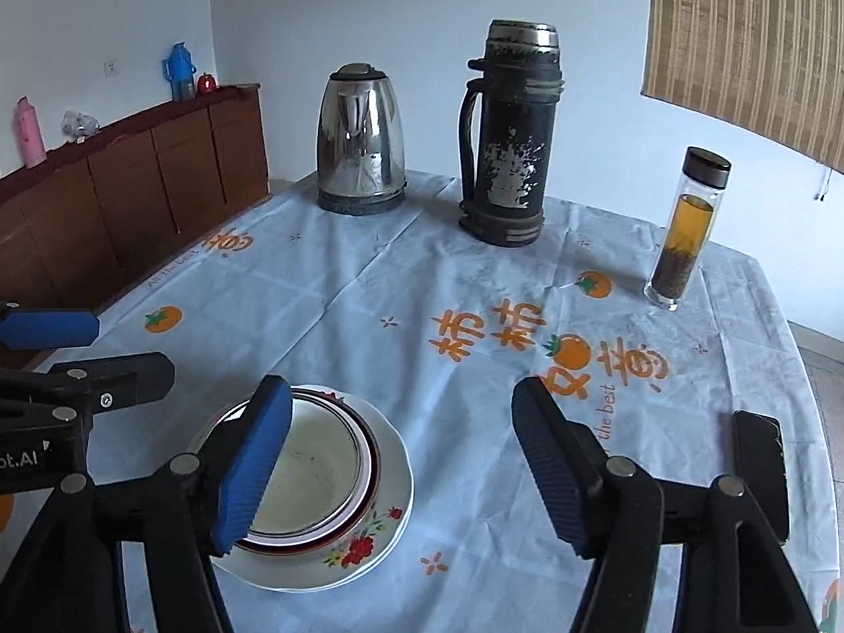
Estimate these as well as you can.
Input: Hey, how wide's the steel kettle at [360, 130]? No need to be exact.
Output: Roughly 15 cm.
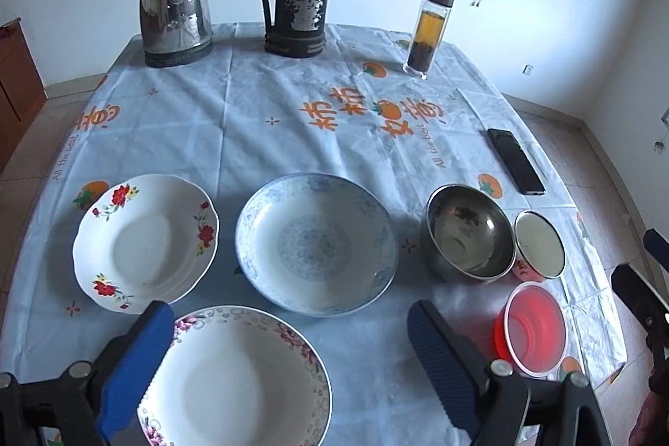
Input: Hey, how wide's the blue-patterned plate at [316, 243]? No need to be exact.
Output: Roughly 18 cm.
